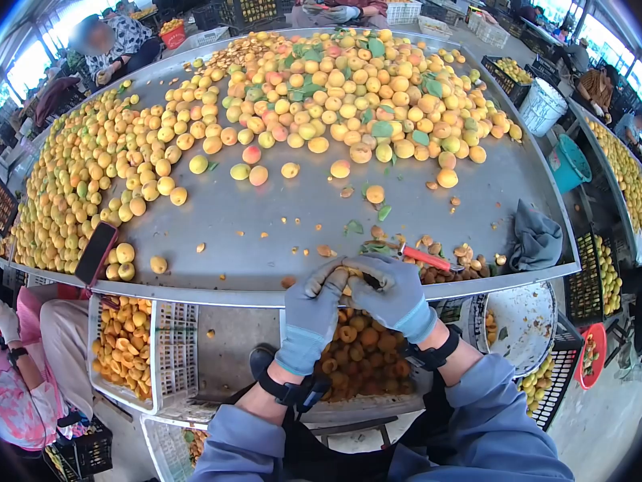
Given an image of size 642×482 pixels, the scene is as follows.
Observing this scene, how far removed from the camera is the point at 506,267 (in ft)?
1.372

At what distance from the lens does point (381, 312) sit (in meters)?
0.283

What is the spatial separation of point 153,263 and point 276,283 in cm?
26.9

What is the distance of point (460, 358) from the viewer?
0.263m

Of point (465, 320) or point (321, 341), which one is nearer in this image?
point (321, 341)

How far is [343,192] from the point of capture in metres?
0.493

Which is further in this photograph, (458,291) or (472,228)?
(472,228)

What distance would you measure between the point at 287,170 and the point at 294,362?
1.214 feet

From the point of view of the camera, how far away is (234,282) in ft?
1.456

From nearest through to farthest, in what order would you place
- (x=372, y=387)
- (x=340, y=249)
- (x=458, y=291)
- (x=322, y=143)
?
(x=458, y=291), (x=340, y=249), (x=322, y=143), (x=372, y=387)

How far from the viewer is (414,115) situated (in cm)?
48.4

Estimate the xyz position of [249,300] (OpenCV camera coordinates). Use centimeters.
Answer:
(-12.0, 10.0, 39.4)

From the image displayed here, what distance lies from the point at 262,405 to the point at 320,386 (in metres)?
0.088

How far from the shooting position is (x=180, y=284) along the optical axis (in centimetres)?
44.1

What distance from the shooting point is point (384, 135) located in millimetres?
497

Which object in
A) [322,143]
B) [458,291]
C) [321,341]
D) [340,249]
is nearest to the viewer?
[321,341]

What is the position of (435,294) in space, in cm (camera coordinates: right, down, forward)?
(19.0, 8.9, 36.8)

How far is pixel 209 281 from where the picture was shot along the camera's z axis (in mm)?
444

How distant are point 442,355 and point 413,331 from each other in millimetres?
62

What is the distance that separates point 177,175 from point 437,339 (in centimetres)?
65.5

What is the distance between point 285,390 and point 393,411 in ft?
1.138

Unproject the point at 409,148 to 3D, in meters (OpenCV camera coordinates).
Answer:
(0.202, -0.209, 0.507)

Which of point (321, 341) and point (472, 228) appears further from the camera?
point (472, 228)
